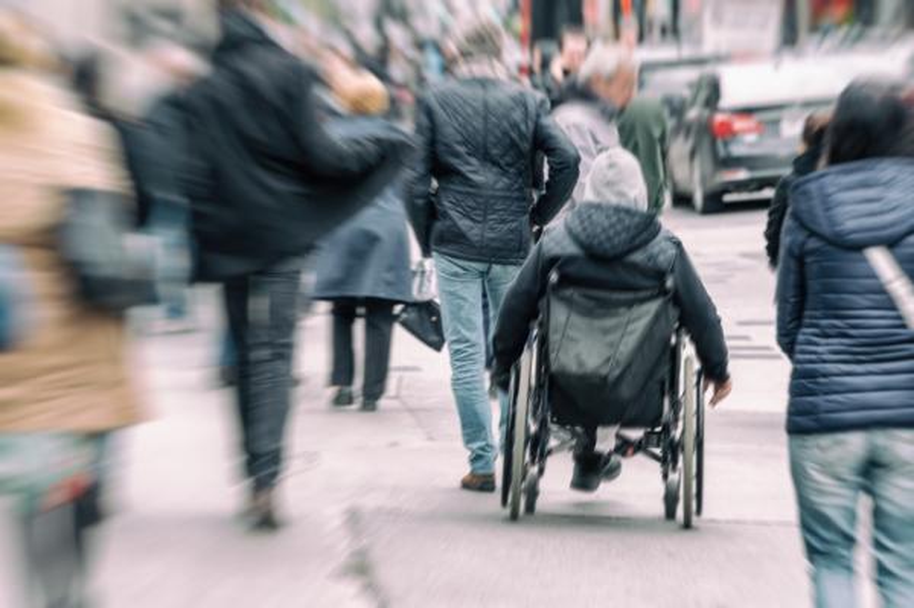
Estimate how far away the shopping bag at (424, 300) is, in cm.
2650.0
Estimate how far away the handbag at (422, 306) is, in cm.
2650.0
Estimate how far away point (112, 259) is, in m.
14.925
